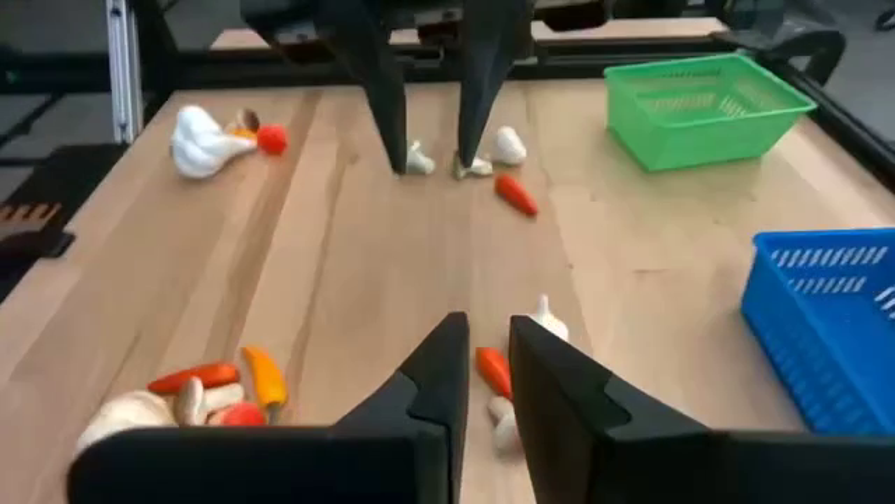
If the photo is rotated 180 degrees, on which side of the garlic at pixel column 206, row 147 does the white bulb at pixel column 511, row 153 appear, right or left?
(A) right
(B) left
(B) left

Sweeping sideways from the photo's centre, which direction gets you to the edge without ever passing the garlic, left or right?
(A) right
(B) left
(A) right

